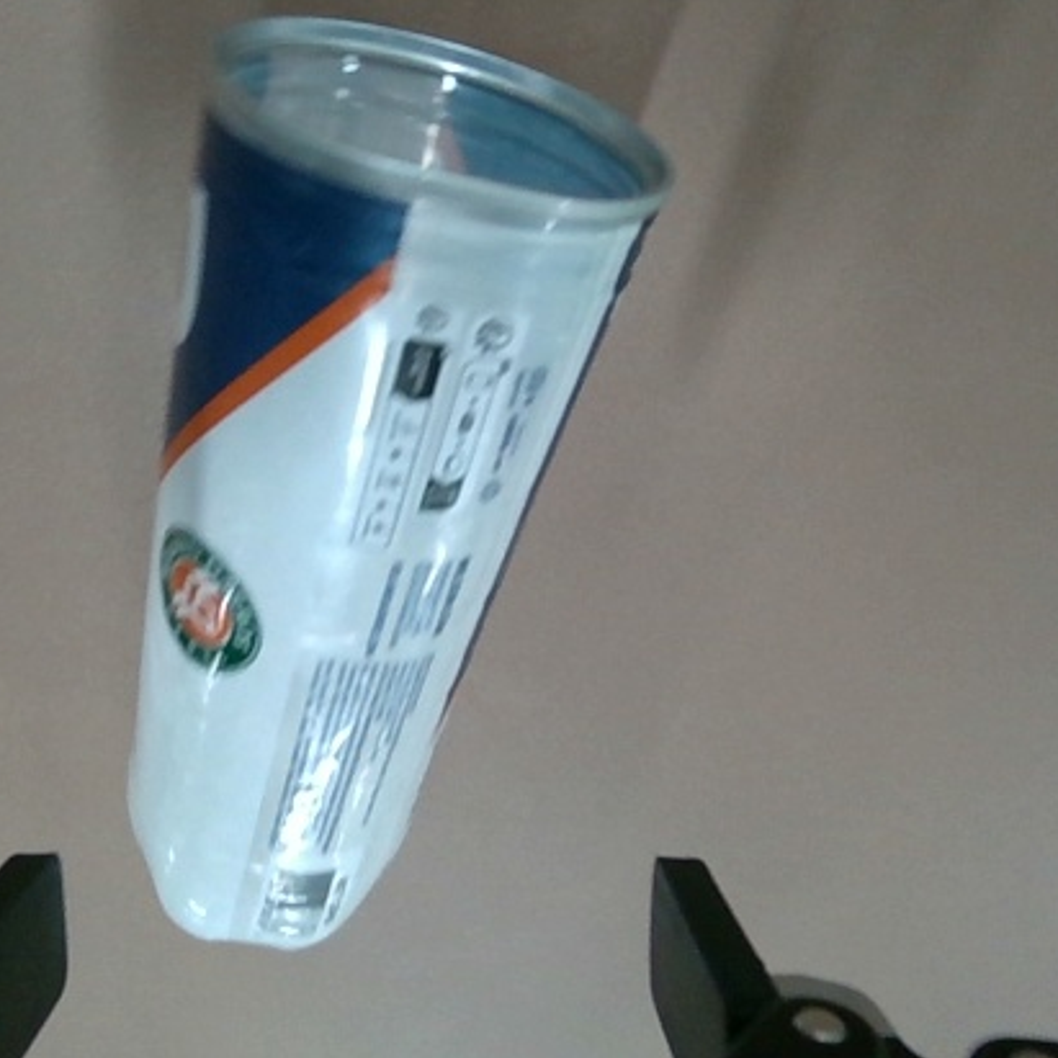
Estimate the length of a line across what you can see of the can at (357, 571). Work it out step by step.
Actual size: about 20.5 cm
Edge pixels: (288, 945), (456, 44)
Size in pixels = sqrt((456 - 288)^2 + (945 - 44)^2) = 917 px
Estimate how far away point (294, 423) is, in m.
0.151
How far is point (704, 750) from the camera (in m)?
0.304
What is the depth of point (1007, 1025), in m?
0.408
